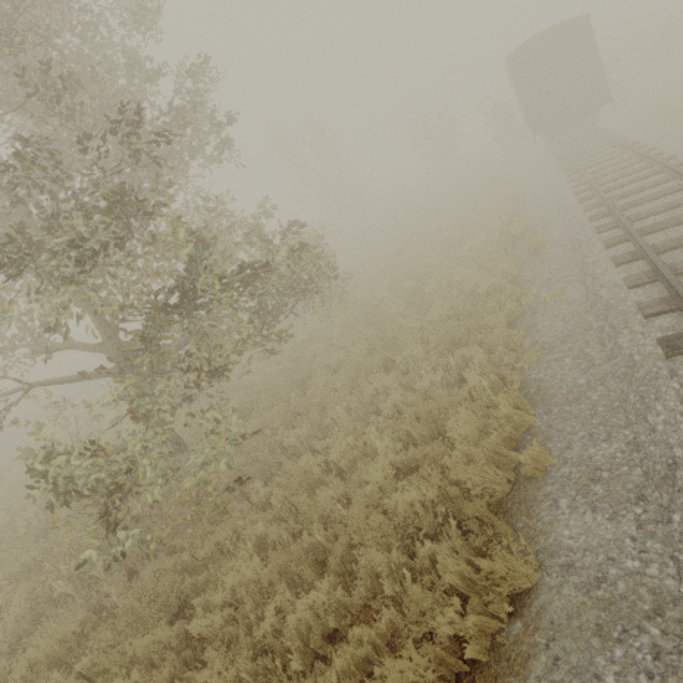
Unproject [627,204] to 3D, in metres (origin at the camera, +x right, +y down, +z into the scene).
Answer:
(6.32, -3.02, 9.95)

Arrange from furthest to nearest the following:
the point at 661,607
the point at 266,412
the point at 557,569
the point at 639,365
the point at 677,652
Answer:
the point at 266,412 → the point at 639,365 → the point at 557,569 → the point at 661,607 → the point at 677,652

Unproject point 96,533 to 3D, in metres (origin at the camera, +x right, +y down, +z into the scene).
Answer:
(-4.07, 3.17, 8.22)

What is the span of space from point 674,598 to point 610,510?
85cm

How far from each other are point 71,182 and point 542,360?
34.2 feet

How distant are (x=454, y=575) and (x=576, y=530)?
117 cm

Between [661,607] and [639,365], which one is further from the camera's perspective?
[639,365]

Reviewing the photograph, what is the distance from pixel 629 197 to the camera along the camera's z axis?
10536mm

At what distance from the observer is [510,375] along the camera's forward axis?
7.30m

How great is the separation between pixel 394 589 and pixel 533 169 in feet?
67.6

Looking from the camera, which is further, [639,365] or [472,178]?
[472,178]

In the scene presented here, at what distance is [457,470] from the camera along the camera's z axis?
17.0 feet

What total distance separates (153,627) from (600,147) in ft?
65.0

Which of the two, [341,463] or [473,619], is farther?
[341,463]

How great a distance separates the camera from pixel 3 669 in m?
6.32

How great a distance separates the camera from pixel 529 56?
19.4 m

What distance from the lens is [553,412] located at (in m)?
5.49

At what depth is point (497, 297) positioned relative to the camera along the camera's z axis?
9.67m

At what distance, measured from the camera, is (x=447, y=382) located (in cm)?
794

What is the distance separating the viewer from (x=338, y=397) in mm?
9207

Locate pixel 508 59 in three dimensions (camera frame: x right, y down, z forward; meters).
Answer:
(7.41, -12.45, 19.67)

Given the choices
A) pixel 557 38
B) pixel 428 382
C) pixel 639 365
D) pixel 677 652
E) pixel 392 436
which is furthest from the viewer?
pixel 557 38
